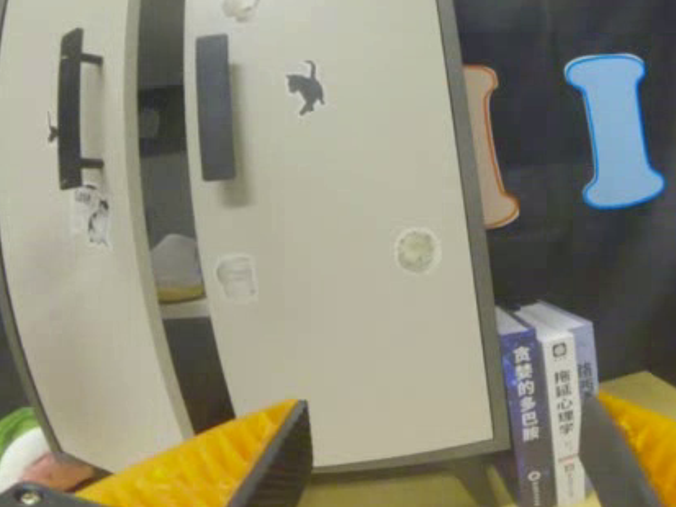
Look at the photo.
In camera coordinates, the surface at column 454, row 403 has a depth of 48.9 centimetres.
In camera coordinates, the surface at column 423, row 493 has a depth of 57.9 centimetres.
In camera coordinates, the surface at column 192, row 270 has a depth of 53.5 centimetres.
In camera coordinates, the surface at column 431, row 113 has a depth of 46.3 centimetres.
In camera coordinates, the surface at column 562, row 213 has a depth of 85.7 centimetres.
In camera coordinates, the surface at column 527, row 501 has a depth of 48.7 centimetres.
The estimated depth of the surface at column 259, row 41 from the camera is 46.9 centimetres.
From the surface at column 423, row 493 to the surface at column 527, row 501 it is 13.7 centimetres.
